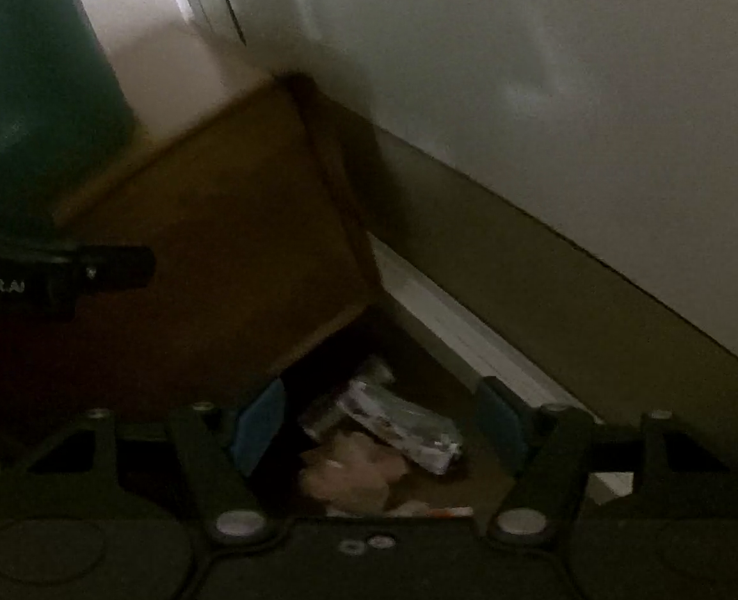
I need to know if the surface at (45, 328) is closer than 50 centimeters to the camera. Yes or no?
Yes.
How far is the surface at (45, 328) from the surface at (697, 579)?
~479 millimeters.
